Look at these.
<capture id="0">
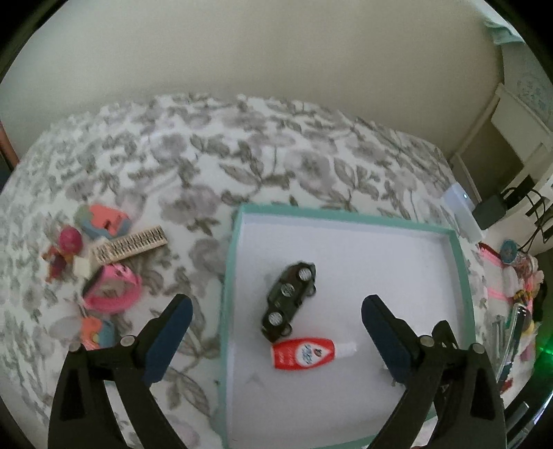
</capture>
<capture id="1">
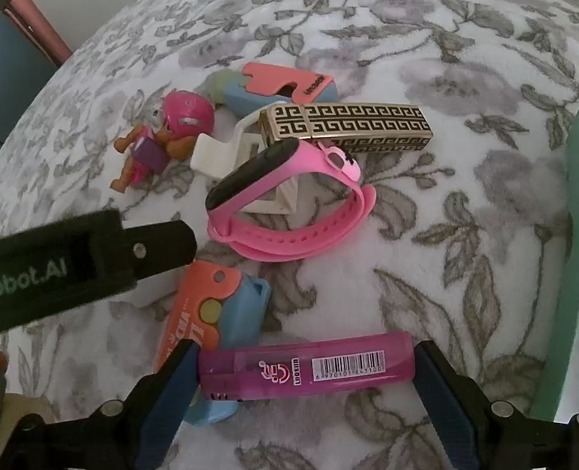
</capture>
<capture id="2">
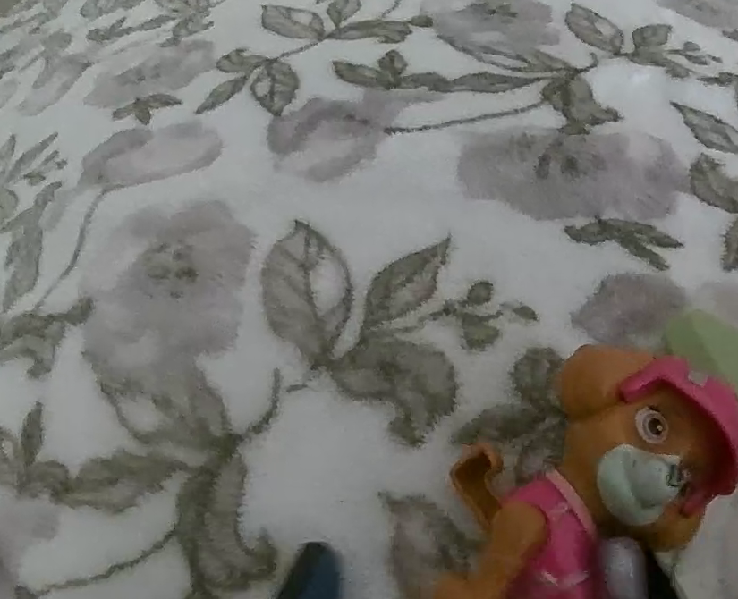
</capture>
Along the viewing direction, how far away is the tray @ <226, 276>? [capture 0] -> 16.7 centimeters
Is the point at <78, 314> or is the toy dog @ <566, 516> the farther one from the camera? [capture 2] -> The point at <78, 314>
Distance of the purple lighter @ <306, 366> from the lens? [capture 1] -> 10.6 centimeters
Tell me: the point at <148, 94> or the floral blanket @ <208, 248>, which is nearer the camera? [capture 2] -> The floral blanket @ <208, 248>
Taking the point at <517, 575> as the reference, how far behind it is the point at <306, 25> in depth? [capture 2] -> 16.0 centimeters
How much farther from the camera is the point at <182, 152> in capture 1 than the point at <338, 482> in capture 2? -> 6.5 centimeters
